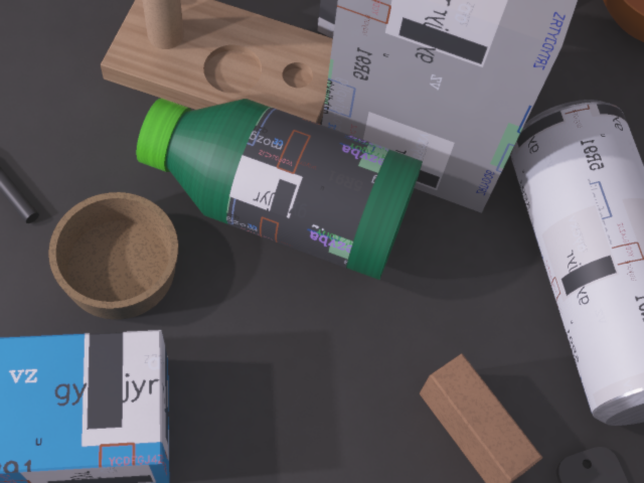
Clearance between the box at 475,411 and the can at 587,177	1.2 inches
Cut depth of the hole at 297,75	0.2 inches
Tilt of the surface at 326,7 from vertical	0 degrees
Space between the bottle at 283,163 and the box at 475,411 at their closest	1.8 inches
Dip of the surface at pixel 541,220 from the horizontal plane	81 degrees
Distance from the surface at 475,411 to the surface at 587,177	4.3 inches
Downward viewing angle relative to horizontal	65 degrees
